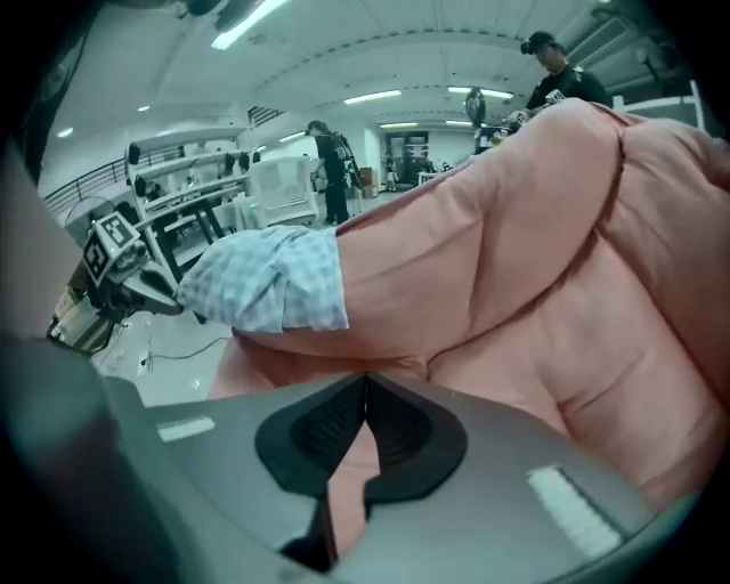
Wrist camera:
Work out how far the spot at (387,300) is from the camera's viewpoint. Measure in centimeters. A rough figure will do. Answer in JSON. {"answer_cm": 20}
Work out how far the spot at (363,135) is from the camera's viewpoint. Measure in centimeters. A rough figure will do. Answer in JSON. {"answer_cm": 423}
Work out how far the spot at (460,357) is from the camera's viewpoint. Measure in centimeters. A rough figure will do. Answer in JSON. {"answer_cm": 21}
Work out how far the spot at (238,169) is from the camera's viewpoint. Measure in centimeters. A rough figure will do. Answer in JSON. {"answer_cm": 211}
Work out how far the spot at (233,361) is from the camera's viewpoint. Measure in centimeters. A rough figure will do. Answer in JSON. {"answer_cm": 23}
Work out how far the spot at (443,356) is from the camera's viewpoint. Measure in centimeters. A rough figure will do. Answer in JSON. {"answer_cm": 23}
